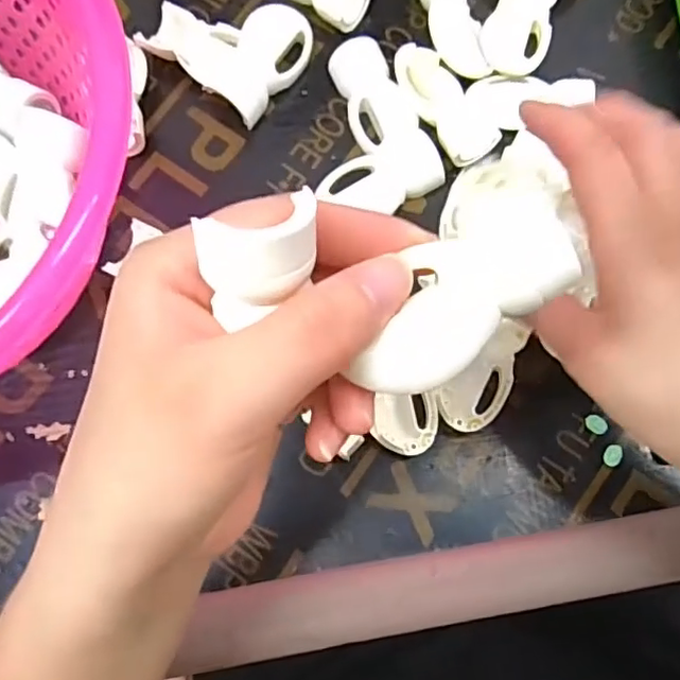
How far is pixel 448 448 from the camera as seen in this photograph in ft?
0.987

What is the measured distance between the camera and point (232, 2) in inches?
15.02

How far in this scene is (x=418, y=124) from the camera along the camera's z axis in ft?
1.125

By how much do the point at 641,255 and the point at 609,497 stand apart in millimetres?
137

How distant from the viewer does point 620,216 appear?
0.212 m

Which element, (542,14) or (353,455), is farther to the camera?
(542,14)

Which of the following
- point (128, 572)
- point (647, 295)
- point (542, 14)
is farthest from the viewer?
point (542, 14)

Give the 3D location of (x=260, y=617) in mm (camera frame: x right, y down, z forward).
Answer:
(-34, 125, 272)

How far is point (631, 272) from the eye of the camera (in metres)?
0.207

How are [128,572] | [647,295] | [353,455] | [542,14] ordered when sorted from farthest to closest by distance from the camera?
[542,14]
[353,455]
[647,295]
[128,572]

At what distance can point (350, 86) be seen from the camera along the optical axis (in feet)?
1.158

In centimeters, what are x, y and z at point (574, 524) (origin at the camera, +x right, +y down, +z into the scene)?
(11.2, 8.9, 28.4)

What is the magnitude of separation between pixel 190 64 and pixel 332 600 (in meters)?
0.280

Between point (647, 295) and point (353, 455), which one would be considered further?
point (353, 455)

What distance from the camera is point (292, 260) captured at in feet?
0.505

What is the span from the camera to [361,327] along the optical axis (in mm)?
151

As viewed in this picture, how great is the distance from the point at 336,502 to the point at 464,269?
17.0cm

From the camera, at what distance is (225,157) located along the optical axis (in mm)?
353

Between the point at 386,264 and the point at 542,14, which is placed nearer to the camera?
the point at 386,264

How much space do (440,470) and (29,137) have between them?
253 mm

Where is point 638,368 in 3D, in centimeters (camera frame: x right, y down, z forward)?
(10.2, 1.1, 20.7)

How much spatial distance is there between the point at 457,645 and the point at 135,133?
327 millimetres

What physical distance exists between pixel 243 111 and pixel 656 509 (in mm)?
285
